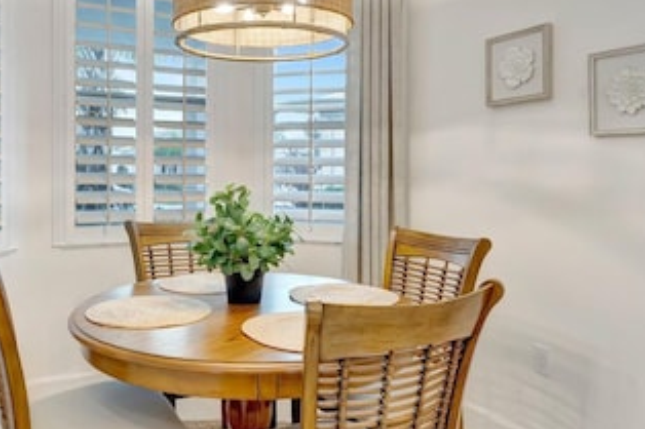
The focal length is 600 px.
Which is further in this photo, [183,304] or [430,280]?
[430,280]

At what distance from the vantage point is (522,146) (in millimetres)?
2754

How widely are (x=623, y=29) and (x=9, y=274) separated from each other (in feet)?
9.75

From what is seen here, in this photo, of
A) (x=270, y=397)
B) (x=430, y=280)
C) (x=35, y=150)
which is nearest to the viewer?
(x=270, y=397)

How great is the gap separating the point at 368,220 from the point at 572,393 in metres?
1.28

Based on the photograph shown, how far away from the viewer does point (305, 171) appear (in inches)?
146

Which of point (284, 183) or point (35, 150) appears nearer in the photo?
point (35, 150)

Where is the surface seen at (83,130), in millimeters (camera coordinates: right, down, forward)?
(-1343, -471, 3207)

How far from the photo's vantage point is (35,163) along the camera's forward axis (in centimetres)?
306

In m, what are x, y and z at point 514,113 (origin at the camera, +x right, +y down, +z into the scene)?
(0.85, -0.46, 2.79)

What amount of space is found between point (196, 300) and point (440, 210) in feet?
5.07

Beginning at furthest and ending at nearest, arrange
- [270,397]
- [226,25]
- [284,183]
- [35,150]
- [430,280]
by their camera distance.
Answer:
[284,183] > [35,150] > [430,280] > [226,25] > [270,397]

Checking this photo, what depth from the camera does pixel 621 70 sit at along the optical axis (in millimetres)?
2325

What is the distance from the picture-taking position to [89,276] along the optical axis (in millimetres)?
3283

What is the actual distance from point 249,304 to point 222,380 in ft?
2.05

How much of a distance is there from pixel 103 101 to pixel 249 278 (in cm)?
175

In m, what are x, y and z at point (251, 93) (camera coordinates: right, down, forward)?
(-0.46, -0.78, 3.76)

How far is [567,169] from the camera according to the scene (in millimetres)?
2569

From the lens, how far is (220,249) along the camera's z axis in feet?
6.62

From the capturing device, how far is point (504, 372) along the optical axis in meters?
2.93

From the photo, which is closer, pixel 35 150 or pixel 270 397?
pixel 270 397

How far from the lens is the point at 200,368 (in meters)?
1.50

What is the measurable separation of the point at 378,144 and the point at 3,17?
2062mm
